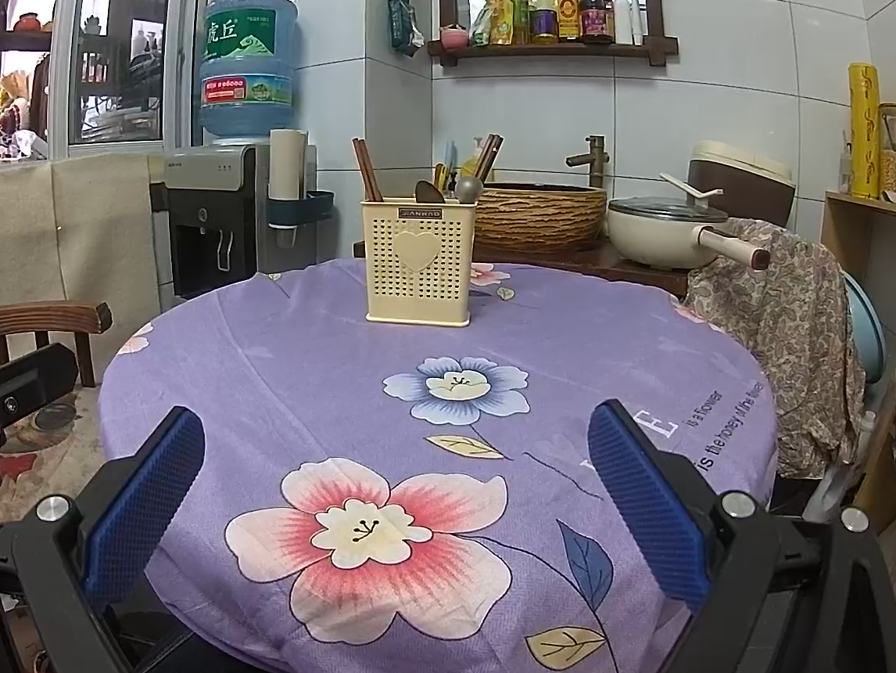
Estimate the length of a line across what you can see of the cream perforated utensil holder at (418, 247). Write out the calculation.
True span ≈ 12.8 cm
Edges: (367, 258), (470, 264)
Apparent span = √((470 - 367)² + (264 - 258)²) = 103 px
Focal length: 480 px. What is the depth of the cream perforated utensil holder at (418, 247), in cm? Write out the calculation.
Depth = focal length · true span / apparent span = 480 · 12.8 / 103 = 59.7 cm
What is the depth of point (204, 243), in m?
1.194
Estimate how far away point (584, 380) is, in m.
0.422
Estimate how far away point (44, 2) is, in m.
0.908
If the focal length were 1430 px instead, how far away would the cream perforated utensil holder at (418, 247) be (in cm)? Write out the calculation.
Depth = focal length · true span / apparent span = 1430 · 12.8 / 103 = 177.7 cm
